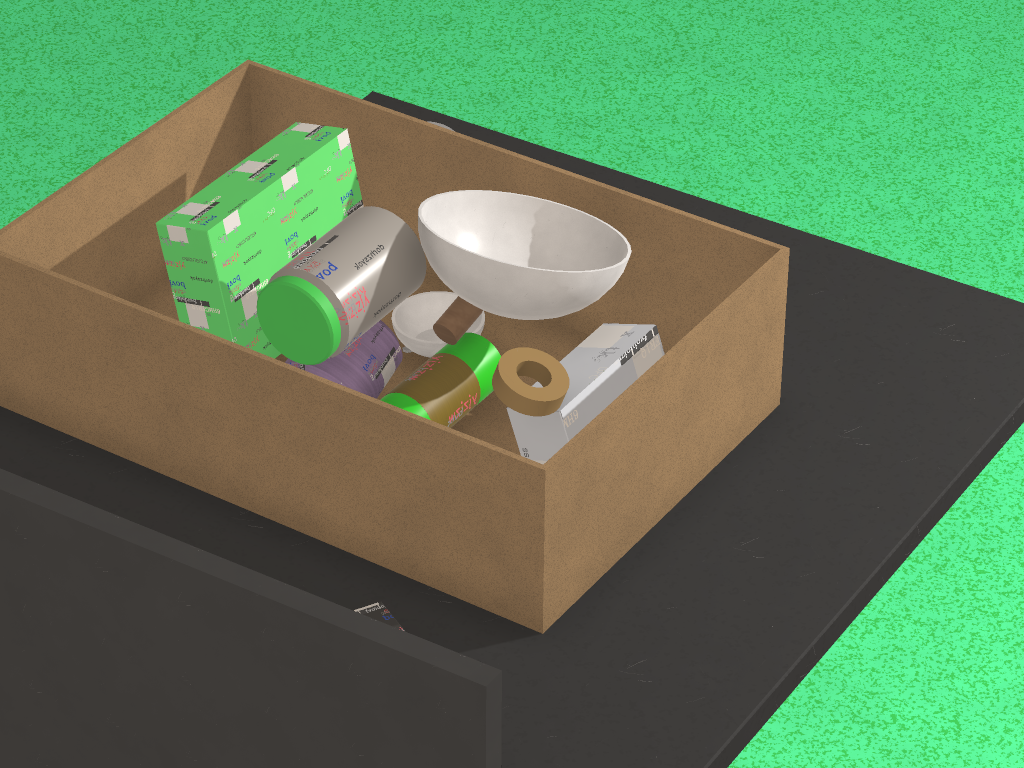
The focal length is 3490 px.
Measured from the camera, is the bowl at (522, 243) farther than the surface at (991, 269)? Return a boolean.
false
What's the depth of the surface at (716, 245) in this frame? Tell me briefly.
Estimated at 314 centimetres.
Quick one: depth of the surface at (419, 349)? Tell me briefly.
Roughly 321 centimetres from the viewpoint.
Distance of the bowl at (522, 243) relative to the box at (256, 228)? Tell me briefly.
My estimate is 24 centimetres.
Tell me the distance from the camera to the jar at (341, 285). Tell me briefly.
I'd say 301 centimetres.
